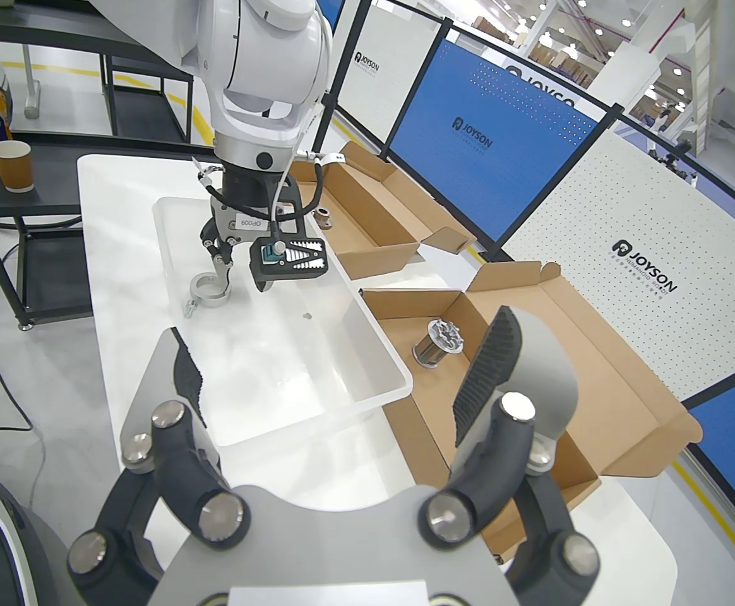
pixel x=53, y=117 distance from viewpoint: 4.6 feet
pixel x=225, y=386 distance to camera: 1.0 feet
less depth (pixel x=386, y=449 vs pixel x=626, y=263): pixel x=386, y=449
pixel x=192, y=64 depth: 0.8 feet
